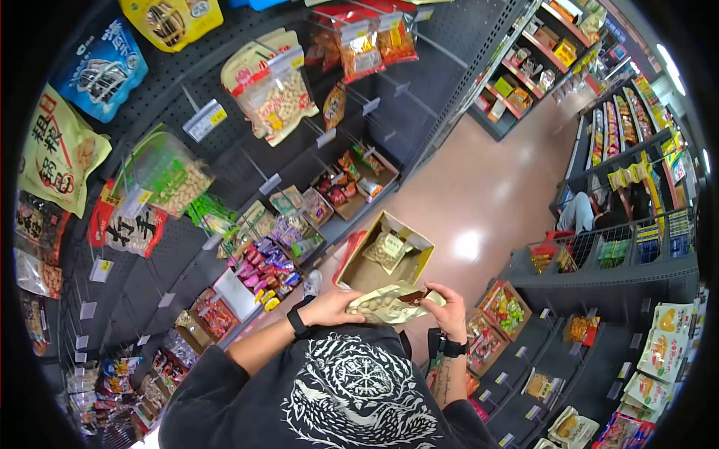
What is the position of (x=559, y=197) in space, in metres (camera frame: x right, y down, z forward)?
(1.923, -0.327, 1.640)

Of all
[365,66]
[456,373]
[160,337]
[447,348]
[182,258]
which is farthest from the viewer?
[160,337]

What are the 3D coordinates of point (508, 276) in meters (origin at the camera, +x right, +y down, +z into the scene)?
(0.993, 0.311, 1.343)

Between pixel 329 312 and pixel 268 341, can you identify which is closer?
pixel 268 341

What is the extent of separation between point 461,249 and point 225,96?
1.70 meters

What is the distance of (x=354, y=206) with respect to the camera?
1.34 metres

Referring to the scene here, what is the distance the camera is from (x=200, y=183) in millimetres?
459

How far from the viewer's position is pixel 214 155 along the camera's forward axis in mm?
548

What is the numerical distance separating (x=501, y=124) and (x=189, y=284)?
2.56 metres

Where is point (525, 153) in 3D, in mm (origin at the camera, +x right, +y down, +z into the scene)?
(1499, -729, 1671)

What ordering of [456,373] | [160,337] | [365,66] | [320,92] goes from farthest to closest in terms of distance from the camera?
[160,337] > [320,92] > [365,66] > [456,373]

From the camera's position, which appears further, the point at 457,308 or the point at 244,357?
the point at 457,308

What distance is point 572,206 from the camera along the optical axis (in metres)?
1.35

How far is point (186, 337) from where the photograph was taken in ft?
3.49

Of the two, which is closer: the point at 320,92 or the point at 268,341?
the point at 268,341

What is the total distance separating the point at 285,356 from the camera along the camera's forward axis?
0.38 m

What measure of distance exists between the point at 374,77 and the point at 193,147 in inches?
33.20

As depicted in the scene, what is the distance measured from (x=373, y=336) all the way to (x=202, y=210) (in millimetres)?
571

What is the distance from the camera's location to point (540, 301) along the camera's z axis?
1136 millimetres

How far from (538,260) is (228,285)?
211.4 centimetres

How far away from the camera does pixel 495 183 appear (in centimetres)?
186.8

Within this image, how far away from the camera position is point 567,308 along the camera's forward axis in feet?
2.87

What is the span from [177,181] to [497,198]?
2.31 meters
